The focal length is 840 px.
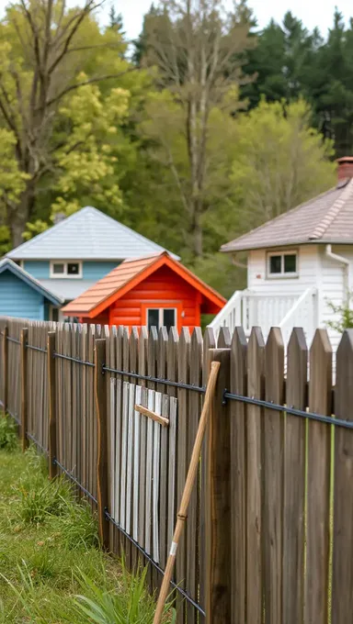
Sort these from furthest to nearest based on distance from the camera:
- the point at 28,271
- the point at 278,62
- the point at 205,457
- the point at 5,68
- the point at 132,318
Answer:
the point at 278,62
the point at 5,68
the point at 28,271
the point at 132,318
the point at 205,457

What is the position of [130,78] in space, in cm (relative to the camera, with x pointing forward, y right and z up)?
(5178, -282, 1450)

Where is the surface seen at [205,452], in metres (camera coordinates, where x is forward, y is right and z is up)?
(4.33, 0.15, -0.73)

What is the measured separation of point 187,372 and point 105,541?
2325 mm

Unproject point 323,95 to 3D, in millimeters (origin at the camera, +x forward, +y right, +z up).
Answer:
(56469, 9913, 14636)

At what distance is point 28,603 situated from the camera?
16.9 ft

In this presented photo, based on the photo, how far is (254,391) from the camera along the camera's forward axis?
3.77m

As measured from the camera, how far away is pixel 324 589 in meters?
3.15

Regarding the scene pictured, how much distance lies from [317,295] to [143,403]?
17252mm

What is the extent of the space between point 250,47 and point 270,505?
4511cm

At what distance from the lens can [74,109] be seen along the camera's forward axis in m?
42.0

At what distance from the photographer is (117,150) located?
49219mm

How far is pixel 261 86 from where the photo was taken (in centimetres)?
5650

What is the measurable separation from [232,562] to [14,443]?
746cm

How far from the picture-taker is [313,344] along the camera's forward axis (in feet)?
10.5

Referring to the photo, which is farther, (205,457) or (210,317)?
(210,317)

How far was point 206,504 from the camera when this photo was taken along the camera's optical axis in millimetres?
4246

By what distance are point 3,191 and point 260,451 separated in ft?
125

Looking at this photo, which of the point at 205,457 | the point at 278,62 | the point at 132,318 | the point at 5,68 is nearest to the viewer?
the point at 205,457

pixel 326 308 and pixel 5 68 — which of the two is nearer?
pixel 326 308

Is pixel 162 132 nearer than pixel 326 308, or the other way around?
pixel 326 308

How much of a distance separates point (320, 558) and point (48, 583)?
286cm

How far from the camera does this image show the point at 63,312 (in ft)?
66.7
